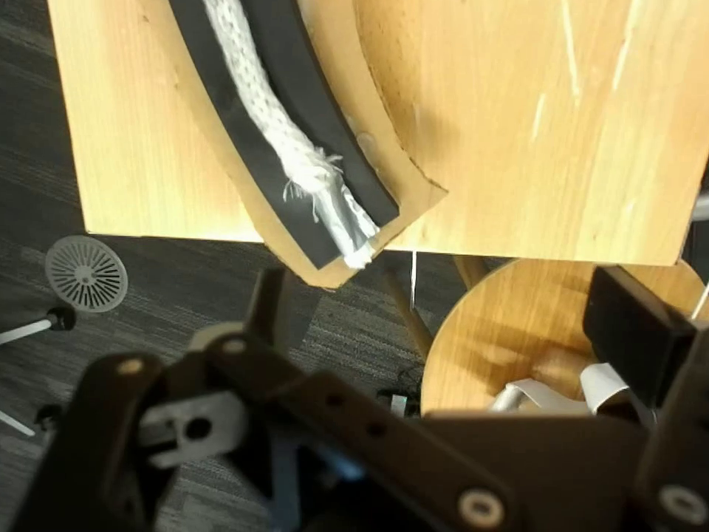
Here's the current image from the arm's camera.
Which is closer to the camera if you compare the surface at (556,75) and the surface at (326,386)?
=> surface at (326,386)
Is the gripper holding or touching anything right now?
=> Nothing that can be seen
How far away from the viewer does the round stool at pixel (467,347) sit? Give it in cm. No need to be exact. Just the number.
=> 58
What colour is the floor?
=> The floor is dark grey.
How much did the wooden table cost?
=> I can't tell the table's price from this photo.
